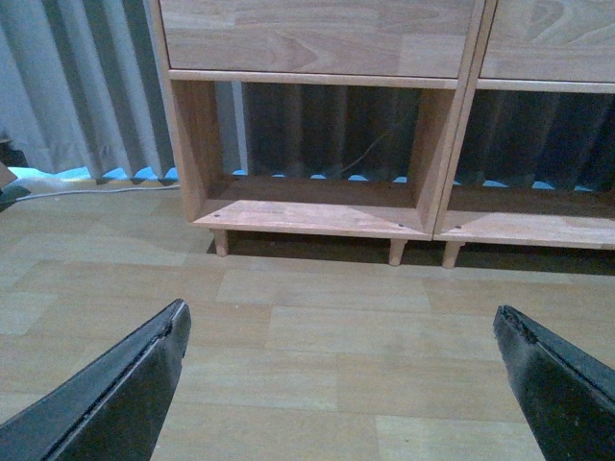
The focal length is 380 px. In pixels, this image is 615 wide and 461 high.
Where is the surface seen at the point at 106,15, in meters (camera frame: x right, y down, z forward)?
(-0.580, -0.636, 1.097)

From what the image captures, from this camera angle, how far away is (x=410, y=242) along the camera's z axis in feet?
3.64

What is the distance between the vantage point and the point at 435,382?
72.2cm

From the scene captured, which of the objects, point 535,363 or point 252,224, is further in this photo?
point 252,224

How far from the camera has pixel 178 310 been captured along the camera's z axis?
0.09m

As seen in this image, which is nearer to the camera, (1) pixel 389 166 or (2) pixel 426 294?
(2) pixel 426 294

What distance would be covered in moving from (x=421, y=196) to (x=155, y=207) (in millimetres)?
824

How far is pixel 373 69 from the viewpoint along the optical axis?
73.0 cm

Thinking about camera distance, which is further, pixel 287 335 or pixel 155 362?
pixel 287 335

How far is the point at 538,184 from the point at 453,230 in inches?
20.46

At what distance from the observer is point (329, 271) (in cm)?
100.5

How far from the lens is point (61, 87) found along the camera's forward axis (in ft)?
3.89

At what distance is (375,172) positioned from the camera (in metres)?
1.24

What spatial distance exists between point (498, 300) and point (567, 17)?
60.0 centimetres

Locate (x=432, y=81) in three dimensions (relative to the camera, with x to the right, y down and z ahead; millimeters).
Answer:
(242, -298, 733)

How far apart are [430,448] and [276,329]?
0.36 meters

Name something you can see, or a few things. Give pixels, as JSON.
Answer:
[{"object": "cable", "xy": [87, 192]}]

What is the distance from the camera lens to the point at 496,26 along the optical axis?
67.9cm
